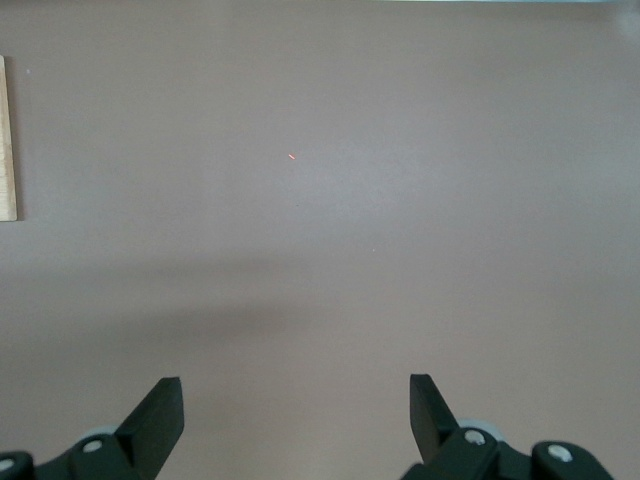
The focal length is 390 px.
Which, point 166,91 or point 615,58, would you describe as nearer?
point 166,91

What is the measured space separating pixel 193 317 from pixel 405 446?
0.409 metres

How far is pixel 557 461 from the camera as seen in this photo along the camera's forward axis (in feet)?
0.302

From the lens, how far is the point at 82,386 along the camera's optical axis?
59.7 cm

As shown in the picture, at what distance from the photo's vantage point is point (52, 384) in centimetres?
59.3

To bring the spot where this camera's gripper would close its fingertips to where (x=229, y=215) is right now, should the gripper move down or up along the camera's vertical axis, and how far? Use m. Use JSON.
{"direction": "up", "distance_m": 0.100}

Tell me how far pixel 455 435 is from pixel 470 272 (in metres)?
0.559

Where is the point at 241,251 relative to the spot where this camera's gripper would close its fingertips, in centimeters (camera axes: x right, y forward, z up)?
(-11.5, 43.6, 4.4)

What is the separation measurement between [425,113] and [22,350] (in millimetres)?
721

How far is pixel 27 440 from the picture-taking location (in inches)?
23.48

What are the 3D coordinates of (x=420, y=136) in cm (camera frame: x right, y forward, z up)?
(15.4, 60.7, 16.5)

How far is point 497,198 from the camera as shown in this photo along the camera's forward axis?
2.043 feet

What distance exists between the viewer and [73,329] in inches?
23.20

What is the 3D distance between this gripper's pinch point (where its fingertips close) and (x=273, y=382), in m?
0.489

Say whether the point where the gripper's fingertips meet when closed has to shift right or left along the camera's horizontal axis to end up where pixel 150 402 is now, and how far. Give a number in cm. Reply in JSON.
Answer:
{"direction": "left", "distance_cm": 4.6}

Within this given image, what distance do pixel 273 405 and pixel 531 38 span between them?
71.5 centimetres

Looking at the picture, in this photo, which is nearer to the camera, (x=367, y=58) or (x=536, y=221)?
(x=367, y=58)

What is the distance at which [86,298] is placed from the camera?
588 millimetres

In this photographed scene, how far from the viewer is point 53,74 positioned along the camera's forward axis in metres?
0.561

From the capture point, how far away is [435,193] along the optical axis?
2.017 feet

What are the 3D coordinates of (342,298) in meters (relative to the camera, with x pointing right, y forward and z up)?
(0.032, 0.617, -0.090)

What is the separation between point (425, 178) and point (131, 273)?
48.0 centimetres

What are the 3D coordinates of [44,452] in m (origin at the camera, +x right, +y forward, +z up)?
(-0.434, 0.600, -0.329)

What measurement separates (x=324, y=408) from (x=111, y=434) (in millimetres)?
562
